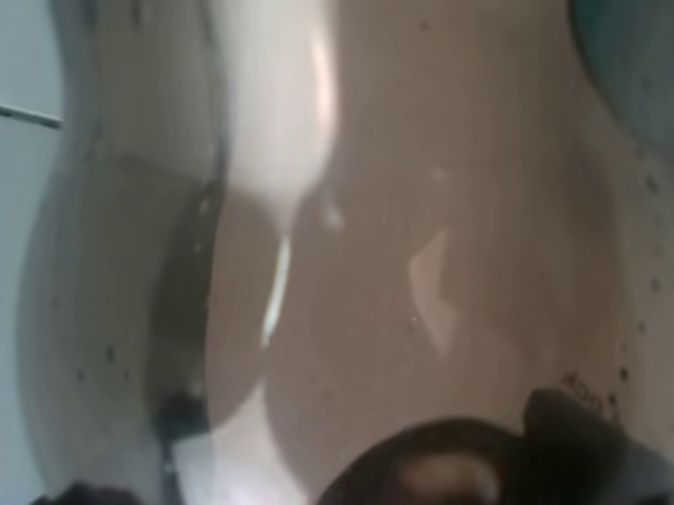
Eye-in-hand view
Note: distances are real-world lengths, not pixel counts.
(1) What's the as-the-crow-flies distance from the spot at pixel (31, 128) to the spot at pixel (20, 126)?
Solution: Measured point to point, the spot at pixel (31, 128) and the spot at pixel (20, 126) are 0.7 cm apart.
(2) Tell me the distance from the camera to the spot at pixel (20, 126).
Solution: In this image, the depth of the spot at pixel (20, 126) is roughly 42.9 cm.
(3) Please report the distance between the lens and the spot at pixel (25, 88).
Solution: The range from the camera to the spot at pixel (25, 88) is 43.0 cm.
(4) Tell me the distance from the viewpoint to the spot at pixel (31, 128).
Solution: Along the camera's viewing axis, the spot at pixel (31, 128) is 43.0 cm out.
